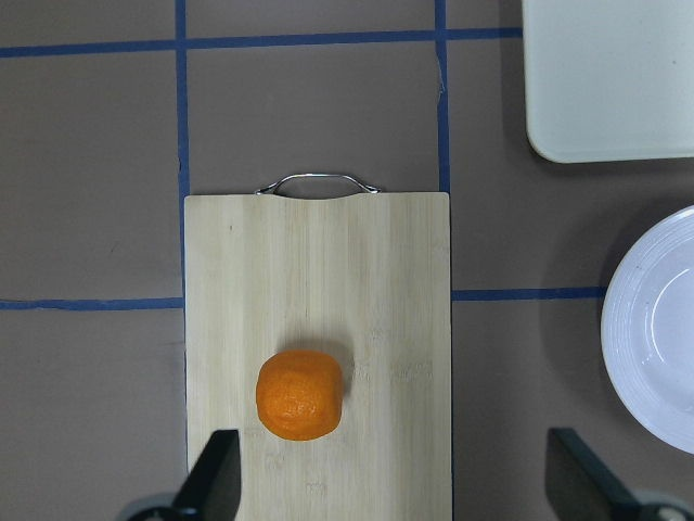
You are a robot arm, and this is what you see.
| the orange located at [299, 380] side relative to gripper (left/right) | Left. |
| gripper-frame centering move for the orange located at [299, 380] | 2.1 inches left and 2.4 inches down. |
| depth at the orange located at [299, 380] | 15.6 inches. |
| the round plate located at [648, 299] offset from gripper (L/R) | 9.8 inches right. |
